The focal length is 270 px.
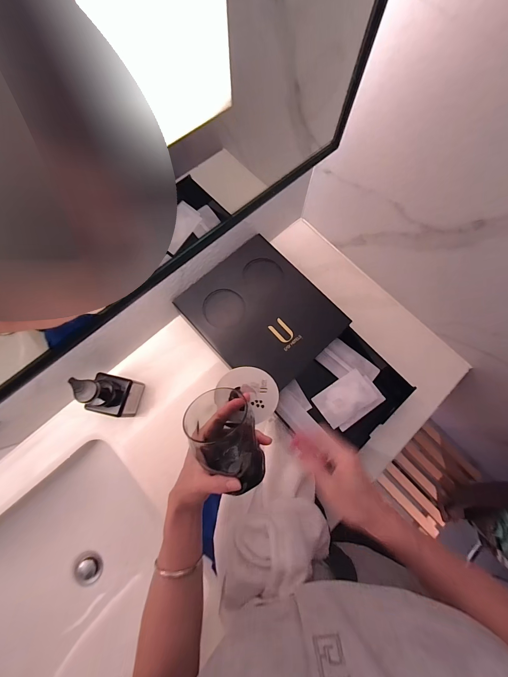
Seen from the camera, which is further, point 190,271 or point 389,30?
point 190,271

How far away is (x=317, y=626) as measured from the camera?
0.218 m

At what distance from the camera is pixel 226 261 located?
53.2cm

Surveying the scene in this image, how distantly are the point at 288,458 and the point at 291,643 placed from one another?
269mm

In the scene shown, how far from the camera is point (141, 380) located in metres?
0.560

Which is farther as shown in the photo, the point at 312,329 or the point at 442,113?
the point at 312,329

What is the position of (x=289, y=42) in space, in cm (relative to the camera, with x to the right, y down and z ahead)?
(5.4, -44.7, 41.1)

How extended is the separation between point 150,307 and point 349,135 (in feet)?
1.434

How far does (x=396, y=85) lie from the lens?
1.120 feet

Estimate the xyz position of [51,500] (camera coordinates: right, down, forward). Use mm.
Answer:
(-406, 324, 545)

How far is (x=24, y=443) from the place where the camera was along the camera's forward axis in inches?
20.72

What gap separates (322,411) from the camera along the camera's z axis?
0.519 metres

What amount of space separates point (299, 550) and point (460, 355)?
1.624 ft

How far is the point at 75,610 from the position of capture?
1.823ft

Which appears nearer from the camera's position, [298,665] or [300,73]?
[298,665]

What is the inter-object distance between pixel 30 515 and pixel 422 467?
3.186 feet

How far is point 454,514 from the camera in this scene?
29.86 inches

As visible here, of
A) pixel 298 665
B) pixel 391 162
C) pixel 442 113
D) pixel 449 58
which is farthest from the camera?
pixel 391 162

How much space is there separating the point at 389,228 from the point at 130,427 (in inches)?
24.31

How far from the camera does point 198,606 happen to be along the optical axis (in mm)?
343

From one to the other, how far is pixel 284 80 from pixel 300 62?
4.2cm

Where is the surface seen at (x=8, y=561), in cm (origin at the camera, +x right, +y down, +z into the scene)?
(-46.2, 42.0, 51.3)

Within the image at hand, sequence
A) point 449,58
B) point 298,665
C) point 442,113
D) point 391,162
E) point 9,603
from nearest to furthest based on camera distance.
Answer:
point 298,665, point 449,58, point 442,113, point 391,162, point 9,603
